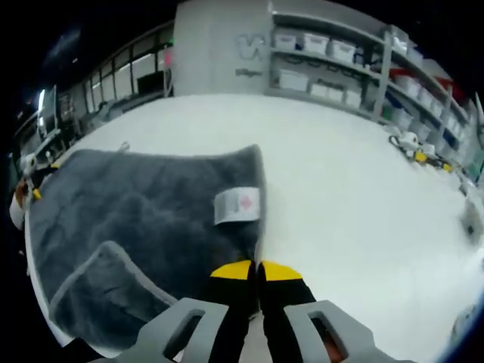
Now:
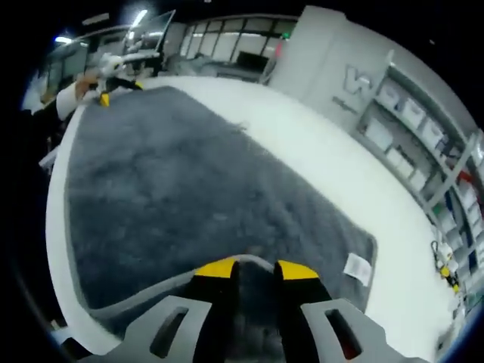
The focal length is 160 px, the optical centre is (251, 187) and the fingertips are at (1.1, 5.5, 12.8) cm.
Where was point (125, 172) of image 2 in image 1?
[55, 232]
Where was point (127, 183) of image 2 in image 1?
[56, 238]
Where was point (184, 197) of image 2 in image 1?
[82, 227]
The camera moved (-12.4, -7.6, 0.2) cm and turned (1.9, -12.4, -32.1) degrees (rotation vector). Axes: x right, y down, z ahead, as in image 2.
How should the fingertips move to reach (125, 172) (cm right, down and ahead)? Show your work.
In image 1: (55, 232)
Lens distortion: too large to triangulate
Depth ≈ 14.7 cm
Right of the camera ≈ -15.2 cm
Down from the camera ≈ -1.8 cm
From the fingertips = (right, down, depth) - fingertips = (-15.2, -1.8, 14.7) - (1.1, 5.5, 12.8) = (-16.3, -7.3, 1.9) cm
Between the fingers? no
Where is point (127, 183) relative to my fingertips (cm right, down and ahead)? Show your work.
In image 1: (56, 238)
Lens distortion: too large to triangulate
Depth ≈ 14.0 cm
Right of the camera ≈ -14.0 cm
Down from the camera ≈ -0.5 cm
From the fingertips = (right, down, depth) - fingertips = (-14.0, -0.5, 14.0) - (1.1, 5.5, 12.8) = (-15.1, -6.0, 1.2) cm
Between the fingers? no
